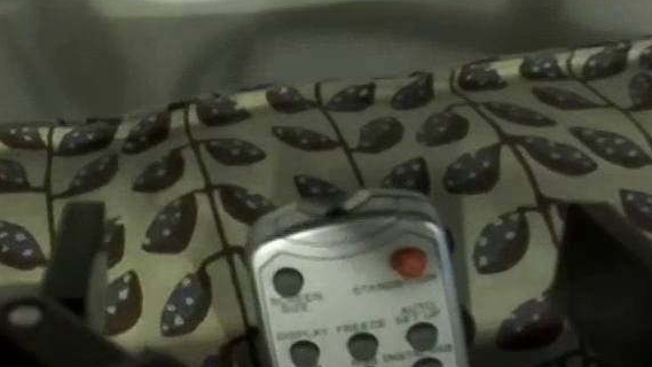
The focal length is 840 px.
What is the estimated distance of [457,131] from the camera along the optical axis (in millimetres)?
258

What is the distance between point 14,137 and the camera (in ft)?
0.783

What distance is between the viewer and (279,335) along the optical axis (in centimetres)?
20.7

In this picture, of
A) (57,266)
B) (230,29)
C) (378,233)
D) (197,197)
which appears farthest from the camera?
(230,29)

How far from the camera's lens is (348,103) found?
0.876 feet

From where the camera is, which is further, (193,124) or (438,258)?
(193,124)

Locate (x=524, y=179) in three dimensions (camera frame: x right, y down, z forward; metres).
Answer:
(0.054, -0.001, 0.249)

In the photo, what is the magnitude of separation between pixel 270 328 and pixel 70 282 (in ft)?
0.296

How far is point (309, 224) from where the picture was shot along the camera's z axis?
19.6 centimetres

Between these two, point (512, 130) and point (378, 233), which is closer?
point (378, 233)

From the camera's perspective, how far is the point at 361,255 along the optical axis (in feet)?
0.652

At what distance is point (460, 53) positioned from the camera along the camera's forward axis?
341mm

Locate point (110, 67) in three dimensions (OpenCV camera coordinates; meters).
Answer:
(-0.084, -0.046, 0.321)

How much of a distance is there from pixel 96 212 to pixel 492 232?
129mm

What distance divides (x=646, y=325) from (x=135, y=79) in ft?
0.751

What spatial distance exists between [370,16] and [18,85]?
0.140 m

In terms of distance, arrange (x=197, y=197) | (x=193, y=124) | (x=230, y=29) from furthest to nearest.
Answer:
(x=230, y=29) → (x=193, y=124) → (x=197, y=197)

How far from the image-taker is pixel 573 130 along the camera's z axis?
26.2 centimetres

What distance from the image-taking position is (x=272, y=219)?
0.202 metres

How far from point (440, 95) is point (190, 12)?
10.3 cm

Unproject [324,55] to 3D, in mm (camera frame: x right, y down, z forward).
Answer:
(-1, -50, 333)

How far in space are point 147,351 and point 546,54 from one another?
0.160 metres

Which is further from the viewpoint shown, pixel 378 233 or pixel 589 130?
pixel 589 130
